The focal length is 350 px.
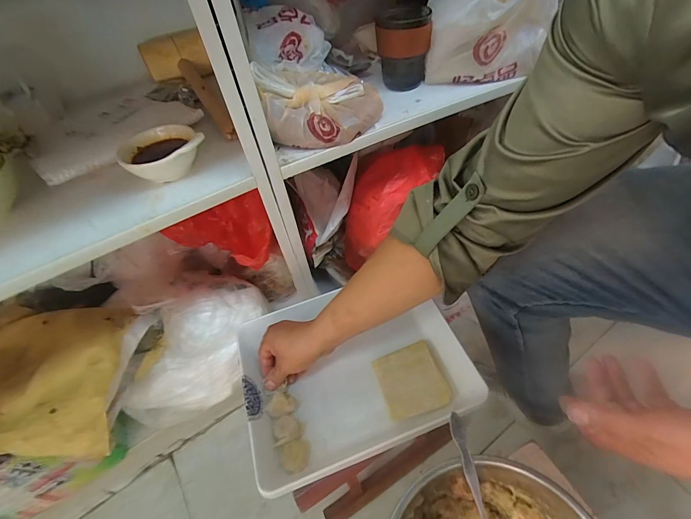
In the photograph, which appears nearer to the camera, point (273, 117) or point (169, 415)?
point (273, 117)

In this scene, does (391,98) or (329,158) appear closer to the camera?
(329,158)

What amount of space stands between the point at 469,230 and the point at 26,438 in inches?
26.39

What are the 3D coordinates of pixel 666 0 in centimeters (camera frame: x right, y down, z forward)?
(14.6, -11.8, 15.1)

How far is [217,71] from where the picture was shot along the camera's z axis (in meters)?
0.365

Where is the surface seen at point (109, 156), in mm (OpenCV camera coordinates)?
(-329, -145, 487)

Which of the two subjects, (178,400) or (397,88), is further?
(178,400)

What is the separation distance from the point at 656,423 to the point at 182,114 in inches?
26.59

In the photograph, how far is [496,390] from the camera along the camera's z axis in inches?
27.84

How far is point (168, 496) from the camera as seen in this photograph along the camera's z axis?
0.715m

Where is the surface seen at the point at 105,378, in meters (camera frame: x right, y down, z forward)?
(-0.382, 0.188, 0.566)

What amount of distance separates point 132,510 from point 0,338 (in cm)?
41.3

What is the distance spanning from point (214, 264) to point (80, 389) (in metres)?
0.344

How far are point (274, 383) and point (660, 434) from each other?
0.435 meters

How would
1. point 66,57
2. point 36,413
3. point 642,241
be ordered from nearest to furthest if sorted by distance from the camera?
point 642,241 → point 36,413 → point 66,57

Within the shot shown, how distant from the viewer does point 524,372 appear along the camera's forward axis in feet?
1.885

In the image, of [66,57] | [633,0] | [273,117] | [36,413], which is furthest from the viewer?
[66,57]

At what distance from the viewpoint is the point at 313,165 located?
1.621ft

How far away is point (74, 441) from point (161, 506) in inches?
12.12

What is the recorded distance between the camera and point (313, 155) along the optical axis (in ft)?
1.602

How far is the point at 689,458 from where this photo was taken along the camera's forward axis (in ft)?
0.821

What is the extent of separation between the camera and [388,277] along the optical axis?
1.302 feet

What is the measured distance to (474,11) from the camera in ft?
1.563
